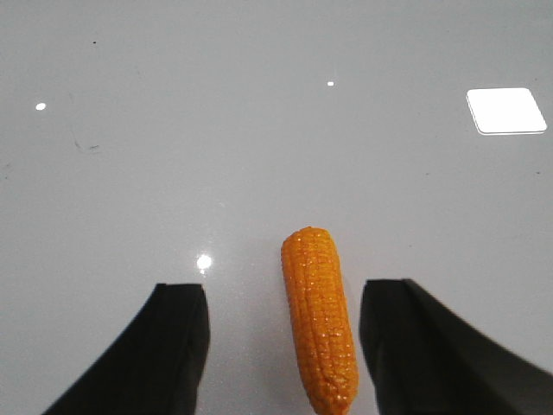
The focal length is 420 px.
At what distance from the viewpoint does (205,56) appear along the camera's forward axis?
0.56m

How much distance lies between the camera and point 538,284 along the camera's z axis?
332 millimetres

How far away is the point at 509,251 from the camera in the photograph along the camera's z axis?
0.35 m

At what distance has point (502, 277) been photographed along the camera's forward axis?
33.8cm

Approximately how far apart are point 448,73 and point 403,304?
468mm

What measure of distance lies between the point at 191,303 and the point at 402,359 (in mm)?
47

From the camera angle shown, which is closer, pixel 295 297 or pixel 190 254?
pixel 295 297

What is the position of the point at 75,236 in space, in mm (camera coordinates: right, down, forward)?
(-182, 36, 394)

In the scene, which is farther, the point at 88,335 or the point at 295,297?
the point at 88,335

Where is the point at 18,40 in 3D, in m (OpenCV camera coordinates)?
(-0.373, -0.230, 0.627)

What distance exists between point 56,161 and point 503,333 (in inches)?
17.62

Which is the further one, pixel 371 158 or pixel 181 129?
pixel 181 129

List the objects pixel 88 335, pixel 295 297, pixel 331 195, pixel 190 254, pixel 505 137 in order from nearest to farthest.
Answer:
1. pixel 295 297
2. pixel 88 335
3. pixel 190 254
4. pixel 331 195
5. pixel 505 137

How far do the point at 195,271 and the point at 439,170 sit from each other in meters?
0.25

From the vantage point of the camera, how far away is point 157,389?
0.245ft

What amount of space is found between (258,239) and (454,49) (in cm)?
35.5

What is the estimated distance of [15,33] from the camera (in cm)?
64.0

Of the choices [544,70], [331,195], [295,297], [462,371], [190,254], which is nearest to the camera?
[462,371]

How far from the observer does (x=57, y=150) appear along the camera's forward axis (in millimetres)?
471

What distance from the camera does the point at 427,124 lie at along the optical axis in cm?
45.1

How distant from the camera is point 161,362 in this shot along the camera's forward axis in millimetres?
81

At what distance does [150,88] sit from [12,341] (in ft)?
1.04

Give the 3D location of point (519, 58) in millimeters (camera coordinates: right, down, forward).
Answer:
(291, -164, 507)
